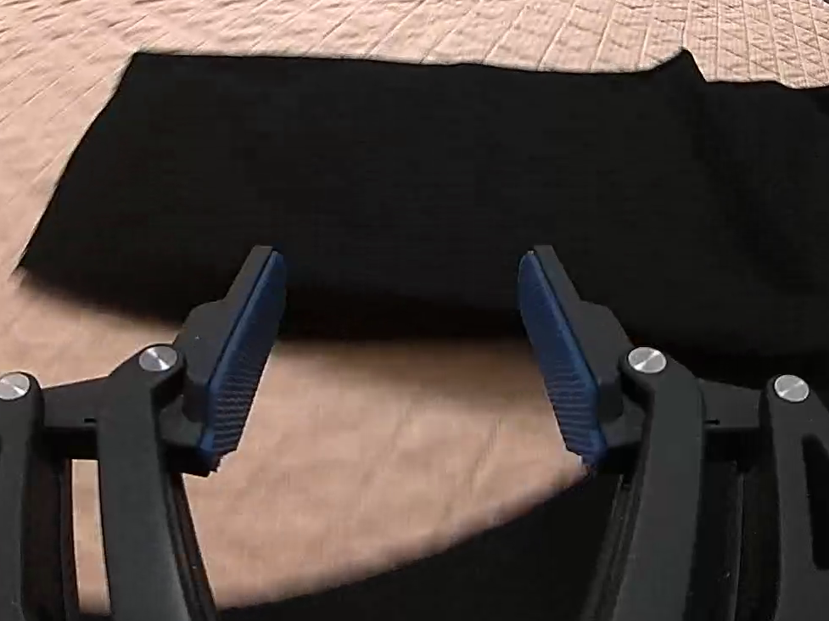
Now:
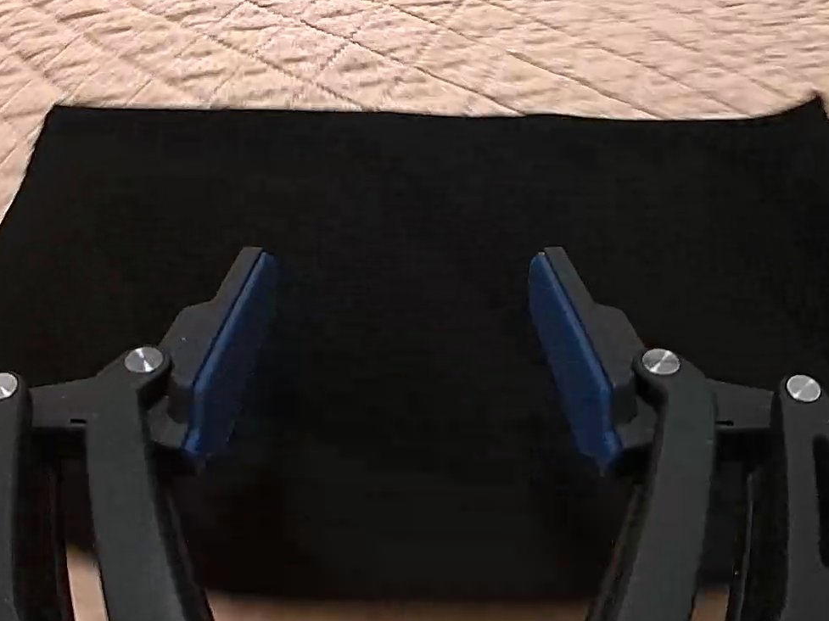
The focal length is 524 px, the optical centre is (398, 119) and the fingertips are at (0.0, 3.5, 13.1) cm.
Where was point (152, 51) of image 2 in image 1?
[206, 23]
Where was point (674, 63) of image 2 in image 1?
[580, 41]
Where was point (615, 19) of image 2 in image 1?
[536, 13]
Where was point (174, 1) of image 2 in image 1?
out of view
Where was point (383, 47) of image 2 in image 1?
[367, 25]
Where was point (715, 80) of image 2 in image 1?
[611, 52]
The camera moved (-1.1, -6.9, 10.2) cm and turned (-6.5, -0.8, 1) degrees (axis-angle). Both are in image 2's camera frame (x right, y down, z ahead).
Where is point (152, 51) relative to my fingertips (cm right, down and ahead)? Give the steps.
In image 1: (206, 23)
Lens distortion: large, but it mostly cancels out here
Corrected for the turn = (206, 23) rotated by (6.5, 0.8, -1) degrees = (207, -36)
Parallax in y = -36 - 51 = -87 px
Pixels from centre = -36 - 119 = -155 px
Depth = (focal length · move down - pixels from centre · move ahead) / parallax = (524 · (-6.9) - (-155) · 10.2) / (-87) = (-3615.6 - (-1581)) / (-87) = -2034.6 / (-87) = 23.4 cm
Right of the camera ≈ -12.0 cm
Down from the camera ≈ -3.3 cm
From the fingertips = (right, down, depth) - fingertips = (-12.0, -3.3, 23.4) - (0.0, 3.5, 13.1) = (-12.0, -6.8, 10.3) cm
If I closed now, would that point be between the fingertips? no
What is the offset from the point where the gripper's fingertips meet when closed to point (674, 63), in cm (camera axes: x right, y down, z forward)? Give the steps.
In image 1: (580, 41)
Lens distortion: large, but it mostly cancels out here
Corrected for the turn = (580, 41) rotated by (6.5, 0.8, -1) degrees = (591, -25)
Parallax in y = -25 - 63 = -88 px
Pixels from centre = -25 - 119 = -144 px
Depth = (focal length · move down - pixels from centre · move ahead) / parallax = (524 · (-6.9) - (-144) · 10.2) / (-88) = (-3615.6 - (-1468.8)) / (-88) = -2146.8 / (-88) = 24.4 cm
Right of the camera ≈ 14.4 cm
Down from the camera ≈ -2.9 cm
From the fingertips = (right, down, depth) - fingertips = (14.4, -2.9, 24.4) - (0.0, 3.5, 13.1) = (14.4, -6.4, 11.3) cm
If I closed now, would that point be between the fingertips? no
